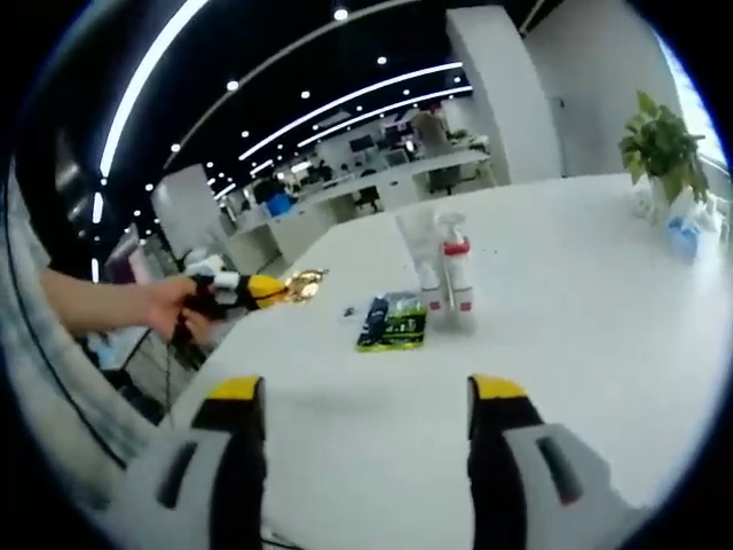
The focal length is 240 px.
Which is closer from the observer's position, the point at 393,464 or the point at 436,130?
the point at 393,464

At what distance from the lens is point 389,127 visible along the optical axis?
4.196 meters

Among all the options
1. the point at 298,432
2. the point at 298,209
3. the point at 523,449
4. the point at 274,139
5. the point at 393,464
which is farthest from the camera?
the point at 274,139

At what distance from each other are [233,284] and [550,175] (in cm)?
290.3

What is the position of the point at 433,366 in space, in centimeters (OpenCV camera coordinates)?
(9.2, 12.9, 30.6)

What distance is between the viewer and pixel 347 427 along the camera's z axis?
0.262 m

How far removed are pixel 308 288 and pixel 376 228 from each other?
2.208 feet

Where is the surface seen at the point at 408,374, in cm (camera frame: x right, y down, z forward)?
(5.7, 14.0, 31.0)

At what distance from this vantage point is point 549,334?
25.8 centimetres

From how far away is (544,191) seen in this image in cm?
69.2

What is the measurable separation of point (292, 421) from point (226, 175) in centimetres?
587.1

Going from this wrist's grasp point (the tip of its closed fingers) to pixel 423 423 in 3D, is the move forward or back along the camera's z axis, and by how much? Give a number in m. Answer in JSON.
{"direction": "forward", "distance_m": 0.107}

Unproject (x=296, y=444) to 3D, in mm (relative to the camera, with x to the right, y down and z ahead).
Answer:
(-96, 232, 255)

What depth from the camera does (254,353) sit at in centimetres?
47.6

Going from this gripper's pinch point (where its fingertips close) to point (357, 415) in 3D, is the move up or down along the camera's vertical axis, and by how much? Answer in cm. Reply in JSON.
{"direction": "down", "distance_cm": 13.1}

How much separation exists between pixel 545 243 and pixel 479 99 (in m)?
2.576

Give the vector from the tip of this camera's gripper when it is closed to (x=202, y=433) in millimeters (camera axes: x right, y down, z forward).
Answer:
(-69, 1, -73)

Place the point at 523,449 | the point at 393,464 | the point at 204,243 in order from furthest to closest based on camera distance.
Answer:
1. the point at 204,243
2. the point at 393,464
3. the point at 523,449

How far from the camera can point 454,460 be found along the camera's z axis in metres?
0.180

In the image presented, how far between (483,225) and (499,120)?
207.0cm

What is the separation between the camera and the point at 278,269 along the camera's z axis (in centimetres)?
327.5

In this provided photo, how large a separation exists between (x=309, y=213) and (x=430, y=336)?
8.353ft

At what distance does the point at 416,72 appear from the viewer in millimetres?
3330

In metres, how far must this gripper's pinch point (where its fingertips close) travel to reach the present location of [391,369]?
0.218

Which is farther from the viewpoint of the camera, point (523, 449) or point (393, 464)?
point (393, 464)

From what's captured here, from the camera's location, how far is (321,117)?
475.8 cm

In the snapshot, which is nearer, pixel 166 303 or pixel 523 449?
pixel 523 449
